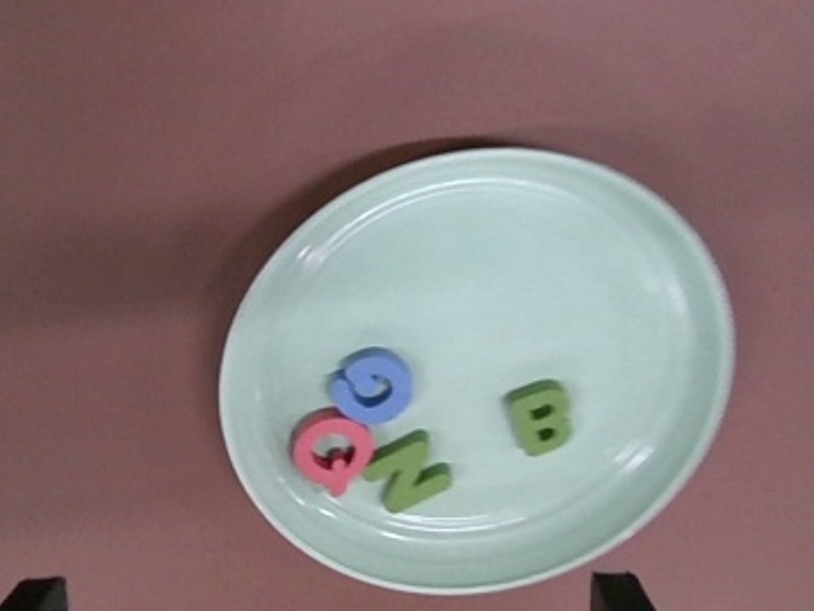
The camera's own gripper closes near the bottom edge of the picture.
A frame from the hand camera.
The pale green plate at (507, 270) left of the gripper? nope
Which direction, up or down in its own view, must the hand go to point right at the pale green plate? up
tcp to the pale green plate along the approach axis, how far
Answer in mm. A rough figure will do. 184 mm
